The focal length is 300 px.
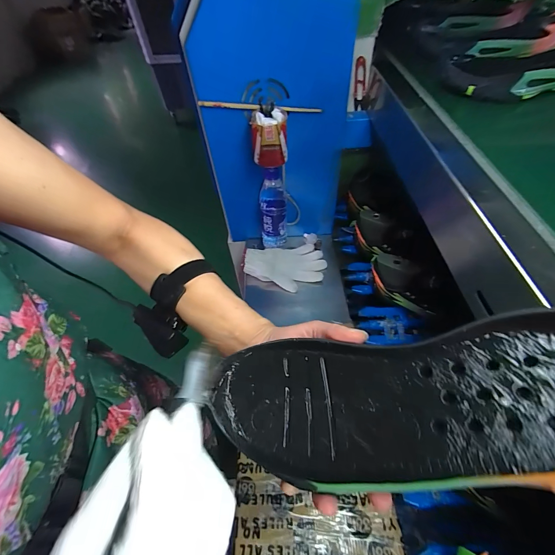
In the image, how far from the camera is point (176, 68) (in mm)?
2324

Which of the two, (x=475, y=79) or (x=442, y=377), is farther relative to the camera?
(x=475, y=79)

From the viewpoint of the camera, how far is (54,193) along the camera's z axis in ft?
0.787

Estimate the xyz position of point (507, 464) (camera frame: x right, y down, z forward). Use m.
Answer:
(0.123, 0.100, 0.160)

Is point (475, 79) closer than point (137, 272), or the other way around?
point (137, 272)

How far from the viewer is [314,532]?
0.436m

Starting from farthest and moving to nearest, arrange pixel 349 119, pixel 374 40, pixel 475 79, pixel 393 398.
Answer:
pixel 349 119
pixel 374 40
pixel 475 79
pixel 393 398

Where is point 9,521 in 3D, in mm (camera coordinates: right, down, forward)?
(-151, 137, 168)

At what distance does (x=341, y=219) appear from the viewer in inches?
35.95

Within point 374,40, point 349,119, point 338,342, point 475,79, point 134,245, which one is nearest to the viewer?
point 338,342

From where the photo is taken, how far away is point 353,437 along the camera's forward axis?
0.696 feet

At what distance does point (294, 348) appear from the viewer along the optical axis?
0.829 feet

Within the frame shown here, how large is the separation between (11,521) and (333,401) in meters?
0.208

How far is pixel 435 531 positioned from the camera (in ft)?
1.907

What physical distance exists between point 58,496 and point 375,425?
9.86 inches

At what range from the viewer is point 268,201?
2.283ft

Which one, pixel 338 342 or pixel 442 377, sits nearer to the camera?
pixel 442 377

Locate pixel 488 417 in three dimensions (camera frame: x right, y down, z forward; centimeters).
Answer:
(12.2, 8.1, 17.3)

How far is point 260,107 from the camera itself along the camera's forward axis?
21.72 inches

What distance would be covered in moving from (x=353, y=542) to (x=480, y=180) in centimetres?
50.2

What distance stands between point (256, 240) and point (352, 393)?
63.3cm

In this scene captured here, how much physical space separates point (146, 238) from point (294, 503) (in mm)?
443

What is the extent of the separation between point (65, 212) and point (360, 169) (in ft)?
2.087
